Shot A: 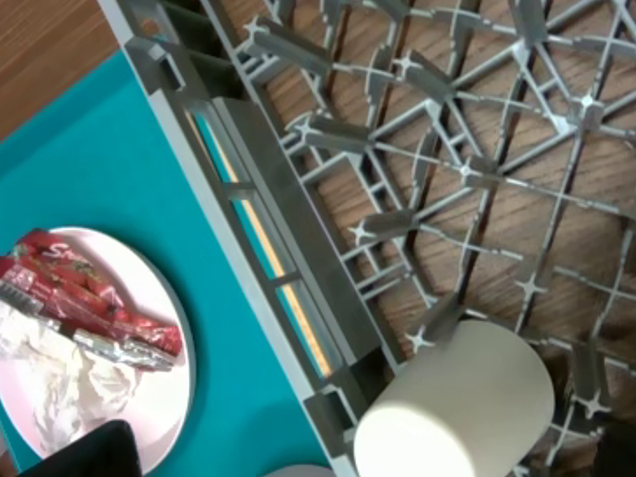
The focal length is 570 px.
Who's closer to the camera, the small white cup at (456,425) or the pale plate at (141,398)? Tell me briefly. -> That would be the small white cup.
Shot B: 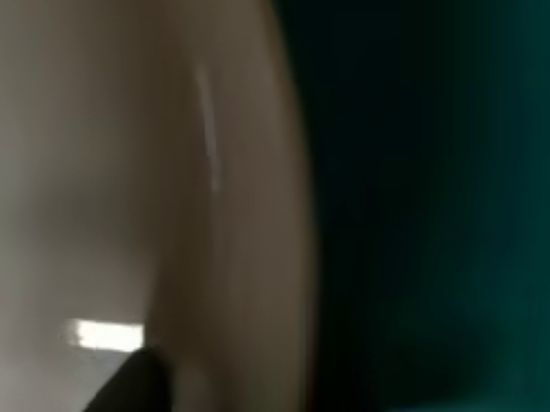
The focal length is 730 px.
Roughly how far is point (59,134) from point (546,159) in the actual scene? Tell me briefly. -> It comes to 6.1cm.
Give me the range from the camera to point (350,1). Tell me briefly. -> Point (350,1) sits about 8.5cm away.
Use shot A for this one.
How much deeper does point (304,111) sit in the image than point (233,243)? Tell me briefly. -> Point (304,111) sits 8.1cm further back.
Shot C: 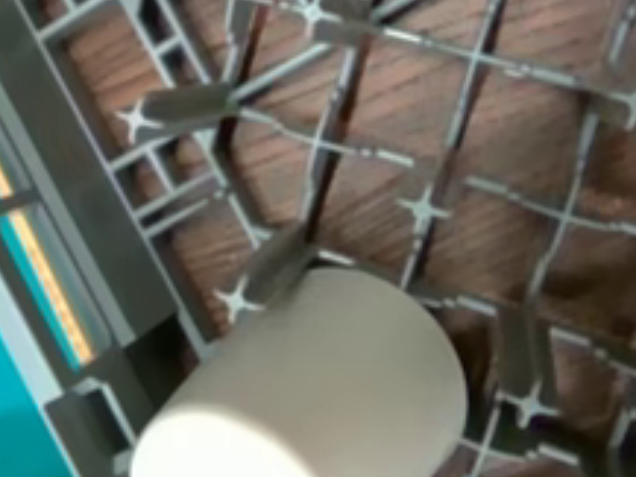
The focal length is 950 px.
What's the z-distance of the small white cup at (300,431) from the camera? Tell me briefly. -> The camera is 23.2cm from the small white cup at (300,431).
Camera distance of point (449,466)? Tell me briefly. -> 32.5cm from the camera.
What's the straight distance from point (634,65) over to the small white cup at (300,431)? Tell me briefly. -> I'd say 15.3cm.
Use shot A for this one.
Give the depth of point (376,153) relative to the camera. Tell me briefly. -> Depth: 32.4cm.
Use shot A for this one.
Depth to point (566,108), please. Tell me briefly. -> Maybe 28.1cm.
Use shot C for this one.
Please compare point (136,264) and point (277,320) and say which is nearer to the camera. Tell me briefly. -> Point (277,320), I think.
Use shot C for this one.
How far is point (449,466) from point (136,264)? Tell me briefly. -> roughly 12.2cm
